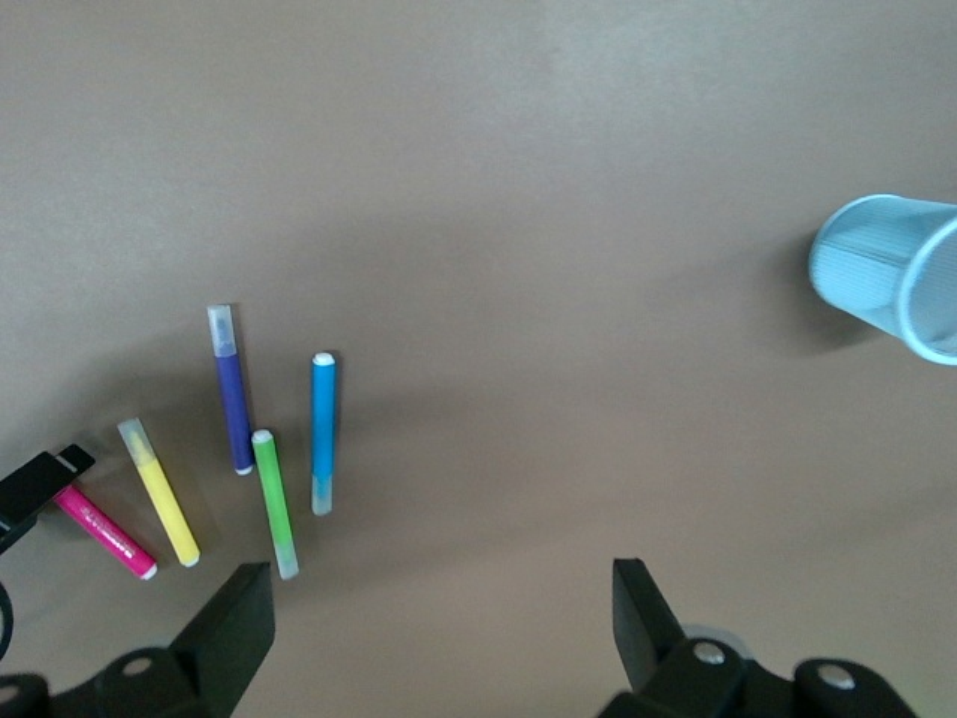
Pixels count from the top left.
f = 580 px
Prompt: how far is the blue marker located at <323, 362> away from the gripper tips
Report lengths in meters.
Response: About 0.277 m.

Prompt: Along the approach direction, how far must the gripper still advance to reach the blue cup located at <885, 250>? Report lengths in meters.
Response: 0.181 m along the approach axis.

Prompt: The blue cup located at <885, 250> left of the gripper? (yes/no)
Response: No.

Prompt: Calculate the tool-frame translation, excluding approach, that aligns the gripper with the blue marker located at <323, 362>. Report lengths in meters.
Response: The sideways and vertical offset from the gripper's axis to the blue marker located at <323, 362> is 0.100 m to the left and 0.029 m up.

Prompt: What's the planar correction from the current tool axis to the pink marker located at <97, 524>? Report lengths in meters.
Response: Move the gripper 0.294 m to the left and 0.105 m down.

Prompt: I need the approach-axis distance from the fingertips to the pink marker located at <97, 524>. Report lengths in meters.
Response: 0.288 m forward.

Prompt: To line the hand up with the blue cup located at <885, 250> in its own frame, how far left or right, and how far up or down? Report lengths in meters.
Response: In the gripper's frame, pointing the fingers straight at the blue cup located at <885, 250> calls for a shift of 0.248 m to the right and 0.104 m up.

